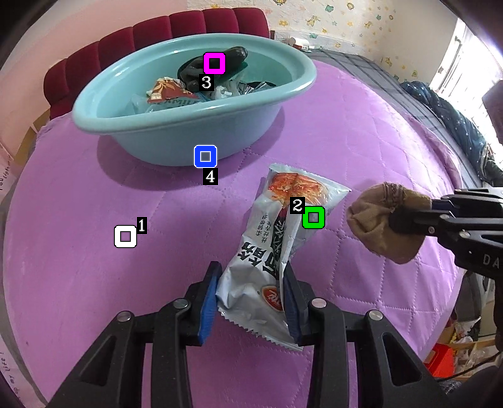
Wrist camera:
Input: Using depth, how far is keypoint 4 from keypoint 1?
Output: The straight-line distance between keypoint 4 and keypoint 1 is 10.7cm.
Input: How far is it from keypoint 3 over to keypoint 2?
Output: From keypoint 3 to keypoint 2 it is 19.8cm.
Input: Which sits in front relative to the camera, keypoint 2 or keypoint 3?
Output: Of keypoint 3 and keypoint 2, the one nearer the lens is keypoint 2.
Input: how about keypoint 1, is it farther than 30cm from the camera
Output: nope
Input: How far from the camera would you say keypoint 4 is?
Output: The depth of keypoint 4 is 17.0cm.
